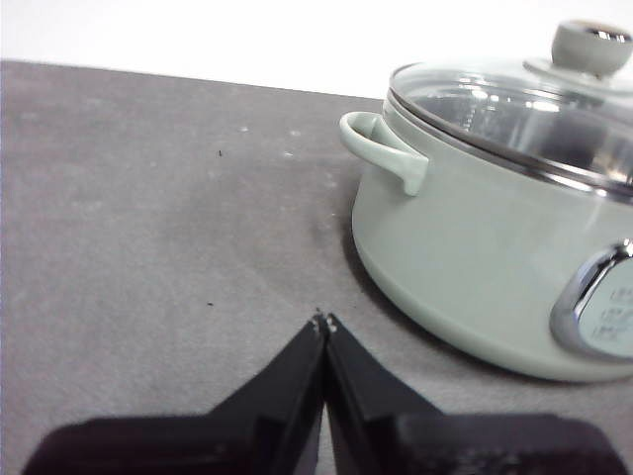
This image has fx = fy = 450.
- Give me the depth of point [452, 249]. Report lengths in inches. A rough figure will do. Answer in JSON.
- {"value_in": 10}
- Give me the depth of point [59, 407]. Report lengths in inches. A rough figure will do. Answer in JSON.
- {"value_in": 9}
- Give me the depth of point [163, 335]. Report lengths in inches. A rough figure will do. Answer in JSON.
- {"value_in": 11}
